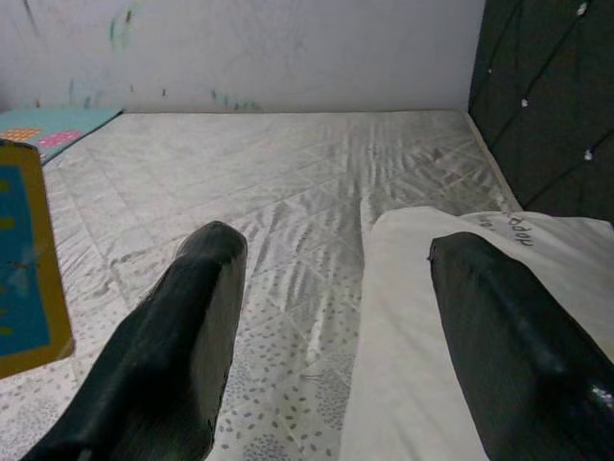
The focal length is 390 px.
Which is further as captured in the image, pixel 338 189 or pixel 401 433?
pixel 338 189

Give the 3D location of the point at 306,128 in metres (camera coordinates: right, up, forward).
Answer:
(0.001, 0.292, 1.154)

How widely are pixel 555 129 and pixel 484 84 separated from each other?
0.42 metres

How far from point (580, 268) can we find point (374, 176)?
53.2 centimetres

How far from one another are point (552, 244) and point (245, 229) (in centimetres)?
51.8

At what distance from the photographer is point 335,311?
595 mm

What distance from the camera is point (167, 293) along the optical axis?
6.6 cm

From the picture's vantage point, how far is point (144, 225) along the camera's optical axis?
31.86 inches

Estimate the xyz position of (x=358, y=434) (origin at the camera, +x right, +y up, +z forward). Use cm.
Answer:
(4.7, -18.4, 35.0)

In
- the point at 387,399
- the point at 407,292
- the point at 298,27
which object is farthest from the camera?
the point at 298,27

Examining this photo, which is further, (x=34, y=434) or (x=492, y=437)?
(x=34, y=434)

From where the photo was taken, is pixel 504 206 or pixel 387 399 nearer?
pixel 387 399

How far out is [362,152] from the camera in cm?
99.9

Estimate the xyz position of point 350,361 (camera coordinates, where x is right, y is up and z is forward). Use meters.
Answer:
(0.060, -0.179, 0.526)

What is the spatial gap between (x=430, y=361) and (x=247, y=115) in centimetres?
108.4

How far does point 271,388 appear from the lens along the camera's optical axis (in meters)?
0.50

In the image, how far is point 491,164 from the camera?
2.948 feet

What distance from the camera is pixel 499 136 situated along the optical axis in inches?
35.19

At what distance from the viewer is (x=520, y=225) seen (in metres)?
0.49

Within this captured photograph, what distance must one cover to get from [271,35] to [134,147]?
0.52 meters

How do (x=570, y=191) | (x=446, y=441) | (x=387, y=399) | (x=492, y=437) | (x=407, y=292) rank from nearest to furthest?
1. (x=492, y=437)
2. (x=446, y=441)
3. (x=387, y=399)
4. (x=407, y=292)
5. (x=570, y=191)

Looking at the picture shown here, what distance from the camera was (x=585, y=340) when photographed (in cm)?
6.1

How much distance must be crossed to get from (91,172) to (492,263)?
3.706 ft
